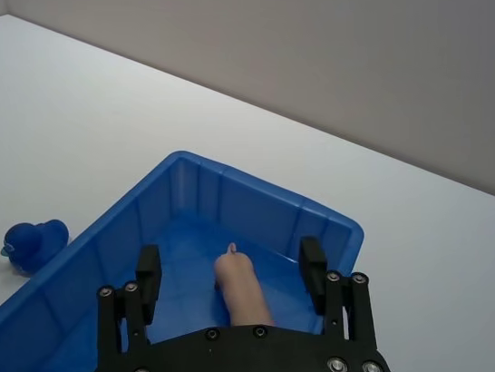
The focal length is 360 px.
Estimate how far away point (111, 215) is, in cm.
26.7
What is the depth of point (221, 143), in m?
0.46
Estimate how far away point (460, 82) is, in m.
0.38
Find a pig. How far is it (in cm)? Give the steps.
Location: (236, 279)
Edges: (223, 294), (258, 281)
Span in the image = √((258 - 223)² + (294 - 281)²) = 37 px
Actual span ≈ 2.7 cm
Distance from the camera = focal length · actual span / span in the image = 360 · 2.7 / 37 = 26.3 cm
